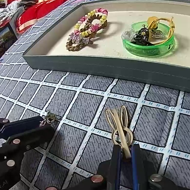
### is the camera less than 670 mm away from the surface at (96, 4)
Yes.

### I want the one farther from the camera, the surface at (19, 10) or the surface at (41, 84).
That's the surface at (19, 10).

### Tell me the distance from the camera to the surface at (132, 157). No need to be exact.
Depth: 94 mm.

